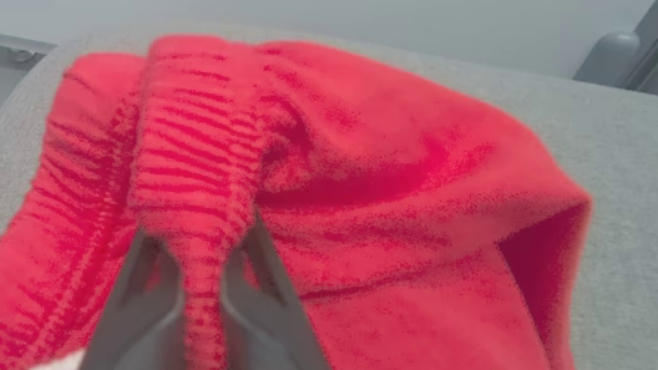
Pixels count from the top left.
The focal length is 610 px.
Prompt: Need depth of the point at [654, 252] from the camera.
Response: Roughly 31.7 cm.

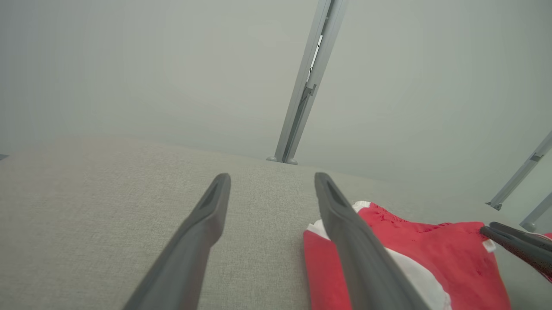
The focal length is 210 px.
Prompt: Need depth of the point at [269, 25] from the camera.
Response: Roughly 55.6 cm.

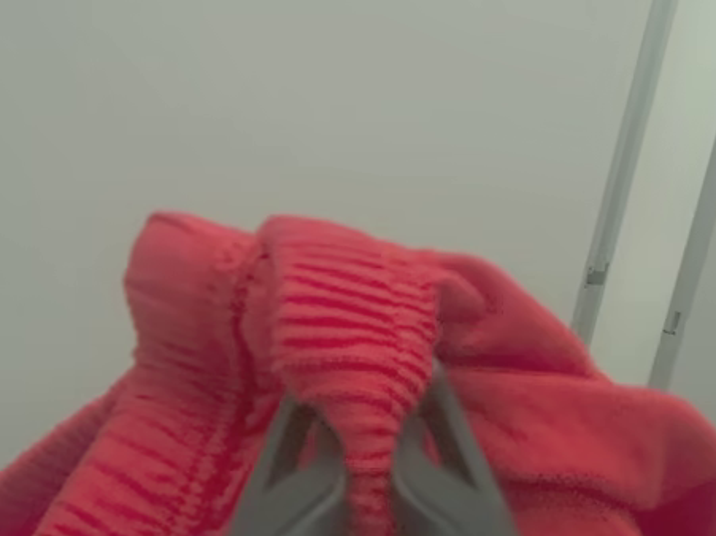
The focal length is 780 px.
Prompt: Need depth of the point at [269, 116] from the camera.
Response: Roughly 71.1 cm.

